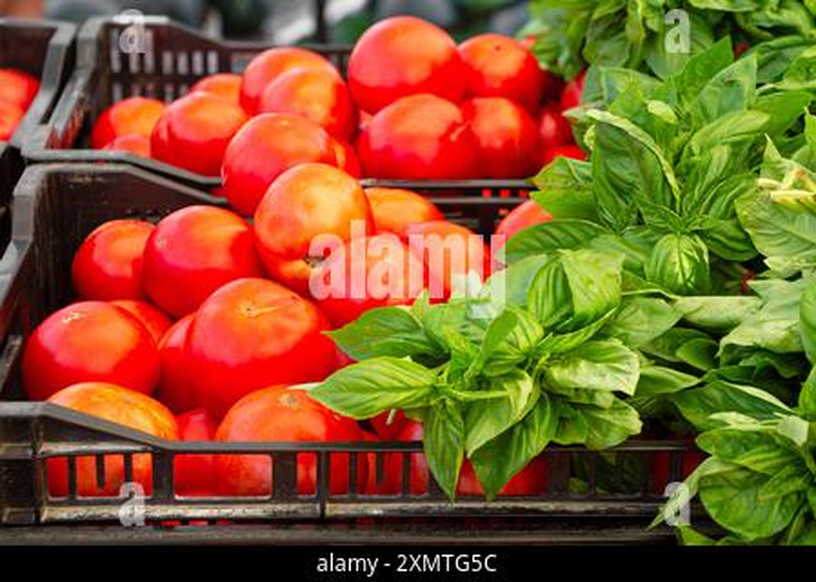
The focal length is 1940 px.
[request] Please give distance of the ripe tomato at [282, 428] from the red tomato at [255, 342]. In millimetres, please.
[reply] 91 millimetres
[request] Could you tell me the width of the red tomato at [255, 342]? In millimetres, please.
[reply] 86 millimetres
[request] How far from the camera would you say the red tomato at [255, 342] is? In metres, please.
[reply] 1.141 metres
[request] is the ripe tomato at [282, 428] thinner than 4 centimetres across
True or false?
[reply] false
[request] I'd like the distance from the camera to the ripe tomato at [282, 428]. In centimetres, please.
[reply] 106.5 centimetres
